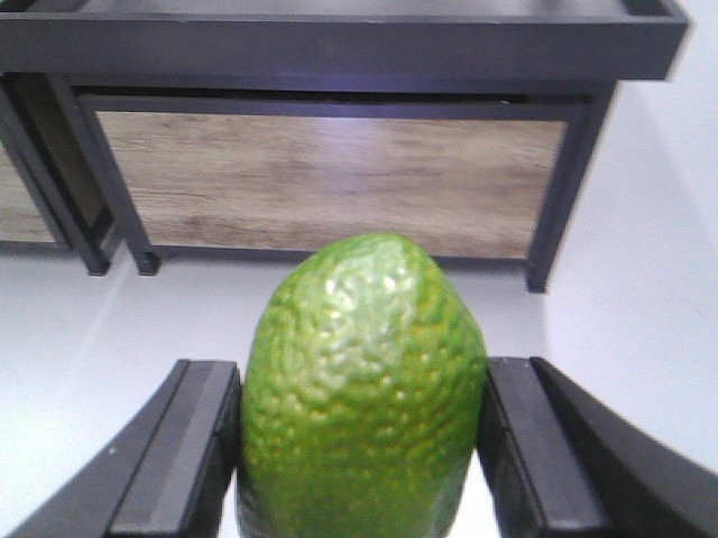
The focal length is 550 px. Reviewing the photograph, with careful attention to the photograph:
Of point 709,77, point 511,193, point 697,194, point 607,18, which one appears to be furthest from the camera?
point 709,77

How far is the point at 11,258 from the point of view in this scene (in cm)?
155.7

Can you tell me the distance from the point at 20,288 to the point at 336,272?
164.2 centimetres

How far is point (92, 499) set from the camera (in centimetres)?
8.0

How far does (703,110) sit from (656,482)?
233.3 centimetres

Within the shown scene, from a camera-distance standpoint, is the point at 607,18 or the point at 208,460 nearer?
the point at 208,460

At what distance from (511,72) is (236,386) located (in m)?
0.908

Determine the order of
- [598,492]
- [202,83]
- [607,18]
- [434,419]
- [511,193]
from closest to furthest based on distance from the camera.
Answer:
[598,492], [434,419], [607,18], [202,83], [511,193]

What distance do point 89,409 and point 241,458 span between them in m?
1.302

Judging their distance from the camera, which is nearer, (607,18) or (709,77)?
(607,18)

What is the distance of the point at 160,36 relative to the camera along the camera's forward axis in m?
0.918

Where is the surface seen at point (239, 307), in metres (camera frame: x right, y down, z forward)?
(-0.308, 0.150, 1.429)

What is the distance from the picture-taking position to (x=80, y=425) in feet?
3.992

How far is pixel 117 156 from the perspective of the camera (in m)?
1.205

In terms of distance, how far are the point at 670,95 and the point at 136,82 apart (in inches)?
74.80

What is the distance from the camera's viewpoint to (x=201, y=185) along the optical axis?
1249mm

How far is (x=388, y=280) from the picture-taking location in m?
0.106

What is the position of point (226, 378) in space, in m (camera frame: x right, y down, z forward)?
(-0.028, 0.027, 0.116)

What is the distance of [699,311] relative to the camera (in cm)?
139.2

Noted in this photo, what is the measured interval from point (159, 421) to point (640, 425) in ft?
4.233

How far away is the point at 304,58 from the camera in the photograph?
929mm

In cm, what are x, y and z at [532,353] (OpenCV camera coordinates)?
(41.3, 24.9, 132.3)

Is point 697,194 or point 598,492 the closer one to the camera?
point 598,492
